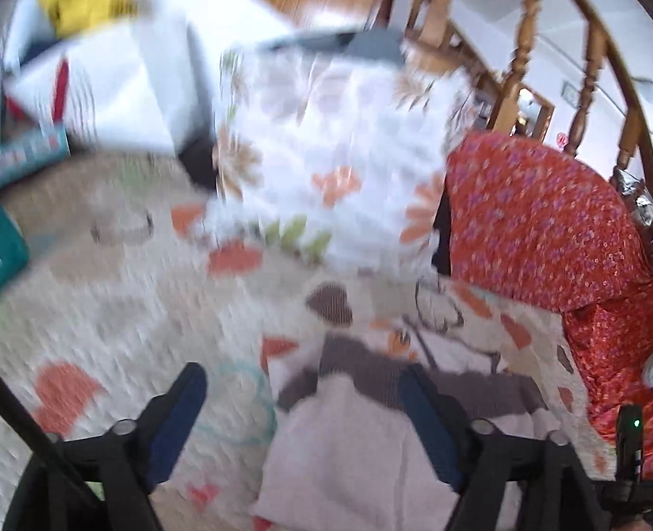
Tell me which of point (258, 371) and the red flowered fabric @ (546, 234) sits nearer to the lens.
point (258, 371)

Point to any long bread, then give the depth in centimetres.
not in the image

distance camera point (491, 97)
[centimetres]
55.6

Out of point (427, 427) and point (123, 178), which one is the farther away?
point (123, 178)

